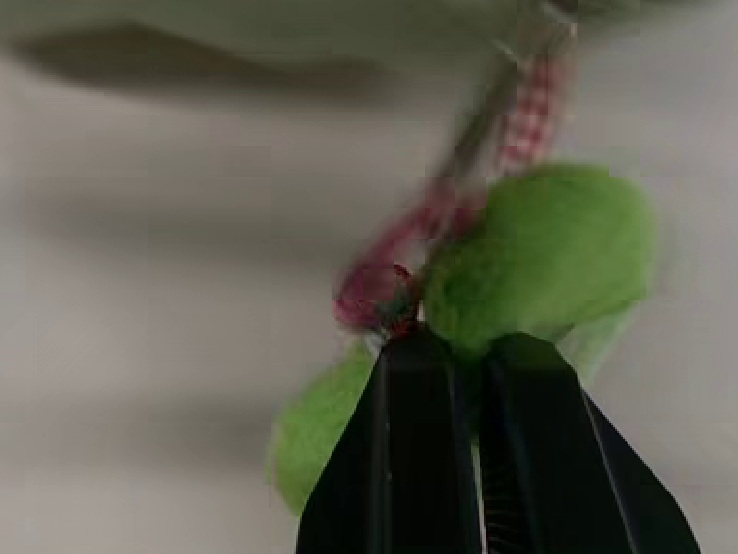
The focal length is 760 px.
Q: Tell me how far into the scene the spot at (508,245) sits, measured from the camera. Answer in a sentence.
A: From the lens, the spot at (508,245) is about 3.7 inches away.
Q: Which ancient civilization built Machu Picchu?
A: The Inca
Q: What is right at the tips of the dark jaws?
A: A fuzzy green object with pink parts
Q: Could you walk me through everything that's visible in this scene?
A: Two dark gripper fingers reach up from the bottom of the frame toward a fuzzy, bright green object with a pink part and a red-and-white checked strip. Behind it is a pale surface with soft shadows, and a blurry grey-green shape runs along the top edge. The whole picture is rather blurry.
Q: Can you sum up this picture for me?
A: A dark two-fingered gripper is at a soft-looking green and pink item with a checked strip, seen against a pale background.
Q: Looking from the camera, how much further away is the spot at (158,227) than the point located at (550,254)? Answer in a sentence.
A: The depth of the spot at (158,227) exceeds that of the point located at (550,254) by 1.8 inches.
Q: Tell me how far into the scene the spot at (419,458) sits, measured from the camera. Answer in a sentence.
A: The estimated depth of the spot at (419,458) from the camera is 2.7 inches.
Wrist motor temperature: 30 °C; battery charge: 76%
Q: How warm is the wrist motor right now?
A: The wrist motor is at 30 °C.
